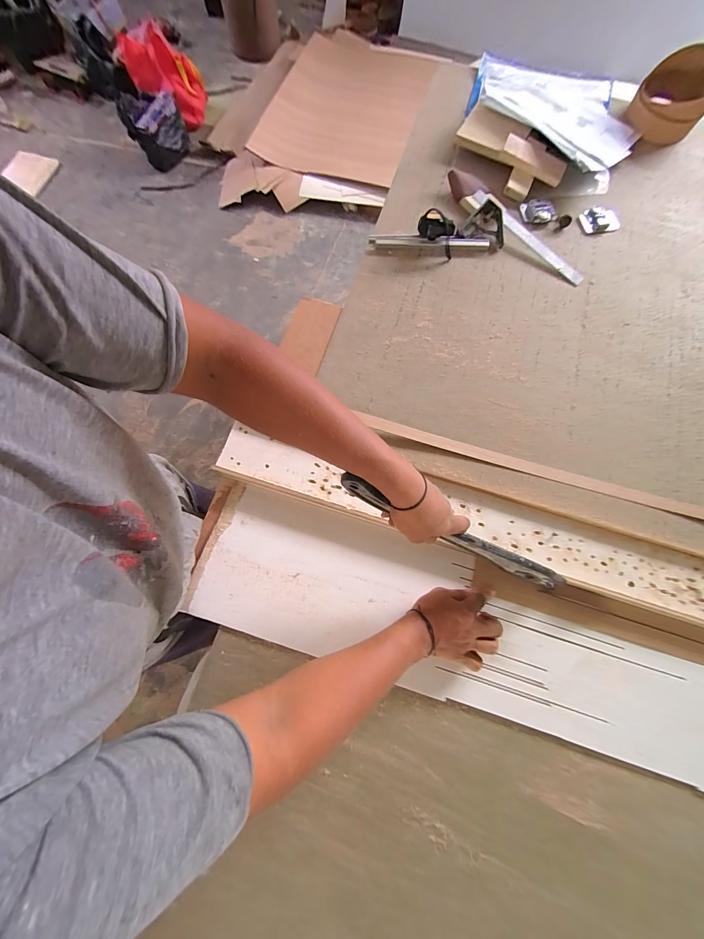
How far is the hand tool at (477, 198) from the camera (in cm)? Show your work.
Edge pixels: (449, 170), (576, 287)
Physical size parallel to the image plane ≈ 38.1 cm
Size in the image = sqrt((576 - 449)^2 + (287 - 170)^2) = 173 px
Focal length ≈ 320 px
Distance = focal length * physical size / size in the image = 320 * 38.1 / 173 = 70.5 cm
